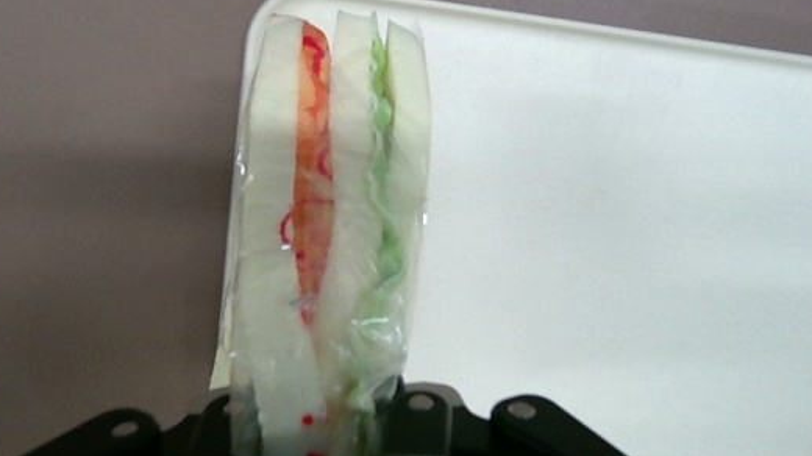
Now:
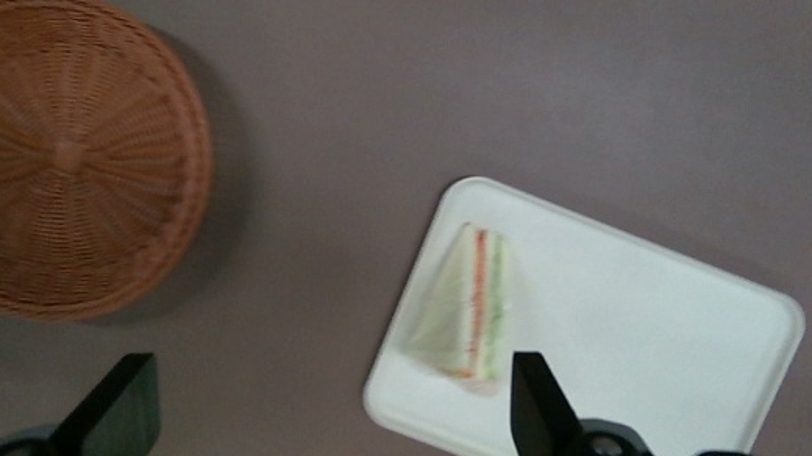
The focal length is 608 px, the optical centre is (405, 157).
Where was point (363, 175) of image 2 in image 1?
[105, 36]
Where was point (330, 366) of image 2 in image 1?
[149, 374]
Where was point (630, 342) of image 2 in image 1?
[644, 216]
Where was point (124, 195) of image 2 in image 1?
out of view
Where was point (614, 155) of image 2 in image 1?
out of view
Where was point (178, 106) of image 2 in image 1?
out of view
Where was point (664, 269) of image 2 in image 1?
[677, 75]
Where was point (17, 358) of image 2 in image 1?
out of view
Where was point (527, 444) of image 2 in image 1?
on the gripper
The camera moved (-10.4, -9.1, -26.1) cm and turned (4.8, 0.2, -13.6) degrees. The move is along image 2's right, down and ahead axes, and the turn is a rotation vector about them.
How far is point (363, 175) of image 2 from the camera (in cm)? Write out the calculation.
Same point in image 1: (105, 36)
Lens distortion: small
Without the rotation = (105, 36) rotated by (-4.8, -0.2, 13.6) degrees = (138, 22)
Disparity in x = 138 - 363 = -225 px
Pixels from centre = 138 - 405 = -267 px
Depth = (focal length * move right - pixels from centre * move ahead) / disparity = (608 * (-10.4) - (-267) * (-26.1)) / (-225) = (-6323.2 - 6968.7) / (-225) = -13291.9 / (-225) = 59.1 cm
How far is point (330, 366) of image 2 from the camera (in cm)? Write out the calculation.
Same point in image 1: (149, 374)
Lens distortion: small
Without the rotation = (149, 374) rotated by (-4.8, -0.2, 13.6) degrees = (87, 363)
Disparity in x = 87 - 330 = -243 px
Pixels from centre = 87 - 405 = -318 px
Depth = (focal length * move right - pixels from centre * move ahead) / disparity = (608 * (-10.4) - (-318) * (-26.1)) / (-243) = (-6323.2 - 8299.8) / (-243) = -14623 / (-243) = 60.2 cm
